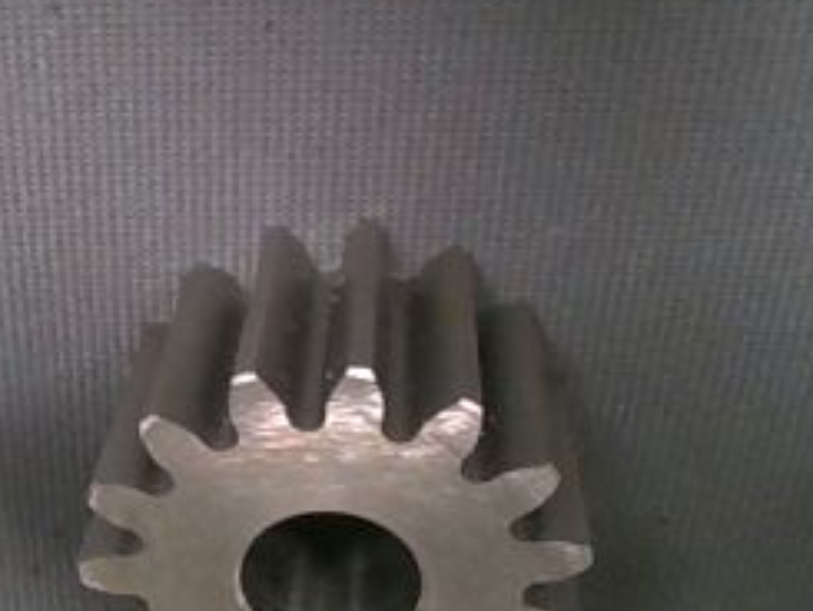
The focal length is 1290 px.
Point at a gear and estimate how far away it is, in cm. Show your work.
Pixel: (336, 496)
Edges: (102, 456), (585, 522)
Size in the image = √((585 - 102)² + (522 - 456)²) = 487 px
Physical size ≈ 4.2 cm
Depth = focal length × physical size / size in the image = 1290 × 4.2 / 487 = 11.1 cm
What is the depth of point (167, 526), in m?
0.11
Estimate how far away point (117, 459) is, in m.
0.11
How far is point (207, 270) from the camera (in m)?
0.12
